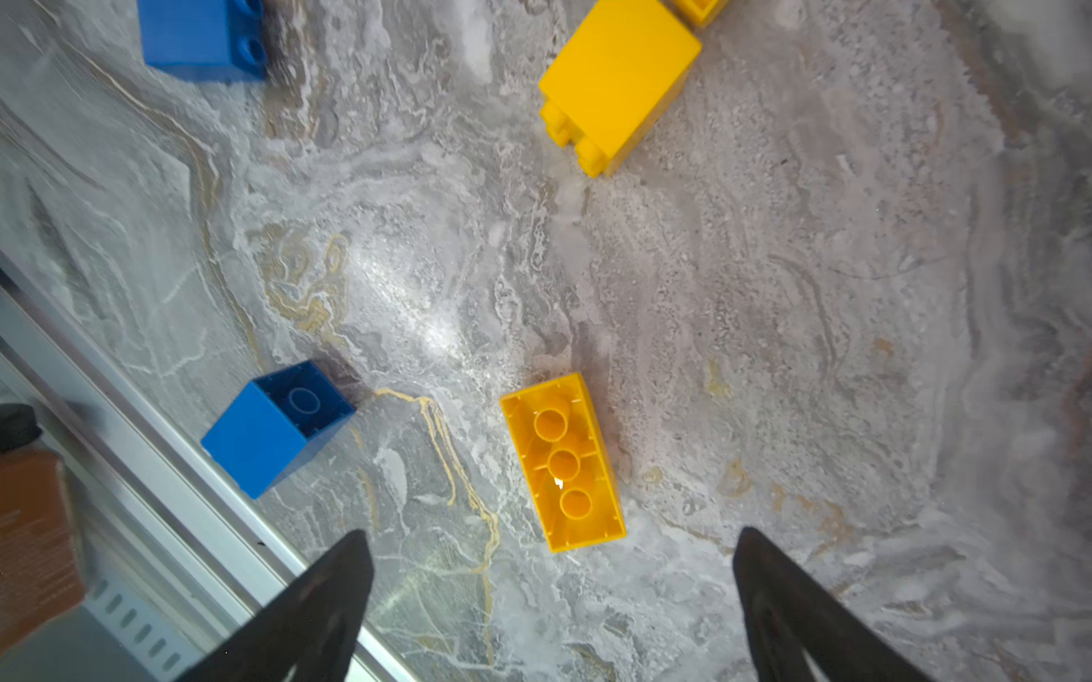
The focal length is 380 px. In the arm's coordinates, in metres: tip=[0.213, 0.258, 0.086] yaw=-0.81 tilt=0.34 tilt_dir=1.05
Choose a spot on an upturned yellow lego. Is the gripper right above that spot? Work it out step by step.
Upturned yellow lego: at (562, 466)
Where the gripper would land: (563, 452)
Error right in the image ≈ -0.001 m
Error up in the image ≈ -0.006 m
Image right, in the arm's axes = (cos(yaw), sin(yaw)) = (cos(-0.81), sin(-0.81)) = (0.689, -0.724)
Image up, in the arm's axes = (-sin(yaw), cos(yaw)) = (0.724, 0.689)
Move = error right * image right + error up * image up = -0.001 * (0.689, -0.724) + (-0.006) * (0.724, 0.689) = (-0.005, -0.003) m
Target = tip + move = (0.213, 0.258) + (-0.005, -0.003) = (0.208, 0.255) m
Distance to move = sqrt((-0.005)^2 + (-0.003)^2) = 0.006 m
Lined up (within 0.02 m)? 0.006 < 0.02, so yes
